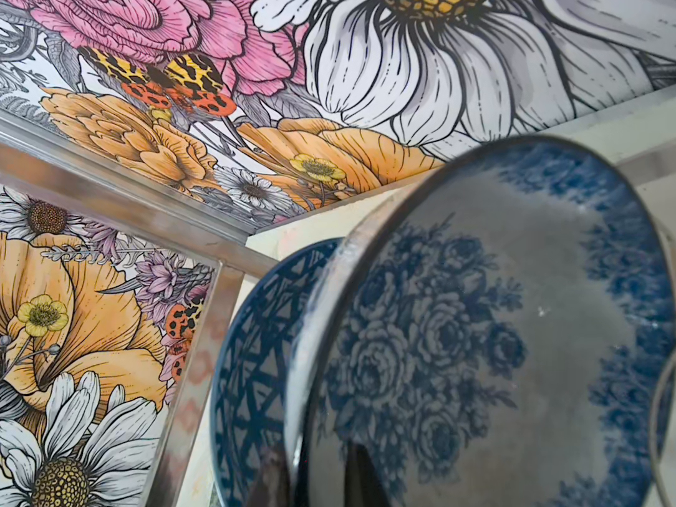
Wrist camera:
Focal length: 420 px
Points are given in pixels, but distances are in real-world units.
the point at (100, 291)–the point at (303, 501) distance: 28 inches
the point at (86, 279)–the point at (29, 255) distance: 3 inches
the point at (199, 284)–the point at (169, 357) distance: 5 inches
